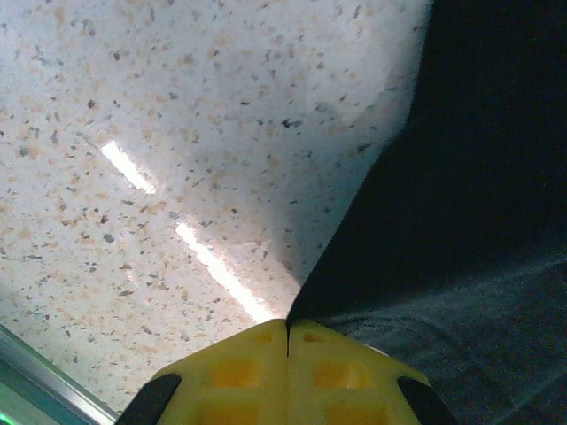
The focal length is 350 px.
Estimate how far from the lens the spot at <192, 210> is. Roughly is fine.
12 cm
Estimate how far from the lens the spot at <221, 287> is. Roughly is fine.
13 cm
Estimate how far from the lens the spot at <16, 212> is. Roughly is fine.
12 cm
